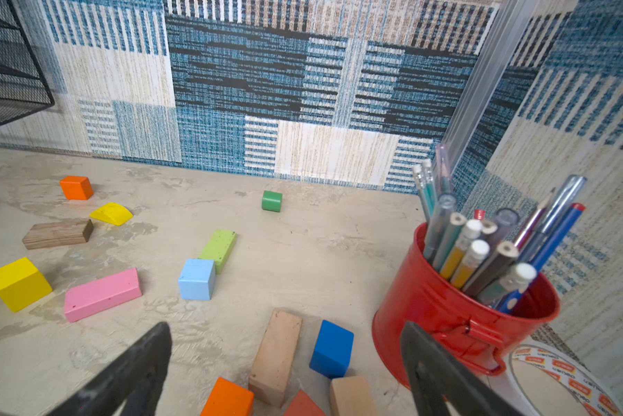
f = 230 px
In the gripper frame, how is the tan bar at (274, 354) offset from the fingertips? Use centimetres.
It's 1.2 centimetres left, 10.0 centimetres down and 5.9 centimetres forward.
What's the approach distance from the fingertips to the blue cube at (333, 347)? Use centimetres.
The blue cube at (333, 347): 6.7 centimetres.
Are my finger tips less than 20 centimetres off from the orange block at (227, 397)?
Yes
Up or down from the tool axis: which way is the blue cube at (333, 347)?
The gripper should go down.
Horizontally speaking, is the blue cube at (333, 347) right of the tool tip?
Yes
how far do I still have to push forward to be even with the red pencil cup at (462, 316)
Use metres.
About 0.047 metres along the axis.
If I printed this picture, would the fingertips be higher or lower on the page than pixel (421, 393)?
In the picture, the fingertips appear higher than pixel (421, 393).
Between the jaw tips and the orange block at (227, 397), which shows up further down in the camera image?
The orange block at (227, 397) is further down in the camera image.
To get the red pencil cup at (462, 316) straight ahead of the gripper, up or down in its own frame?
The gripper should go down.
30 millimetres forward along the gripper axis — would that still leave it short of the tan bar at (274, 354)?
Yes
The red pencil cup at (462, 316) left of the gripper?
No
